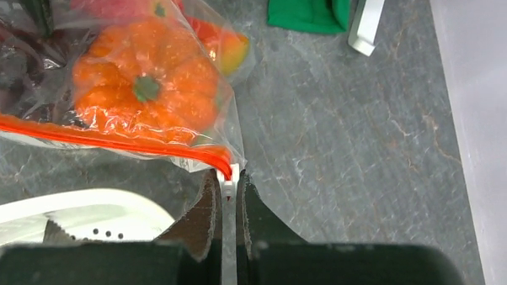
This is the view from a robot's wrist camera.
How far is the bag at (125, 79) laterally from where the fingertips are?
left 5.5 centimeters
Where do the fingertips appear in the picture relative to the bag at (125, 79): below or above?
below
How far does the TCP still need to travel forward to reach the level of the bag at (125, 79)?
5.4 centimeters
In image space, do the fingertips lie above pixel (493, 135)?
no
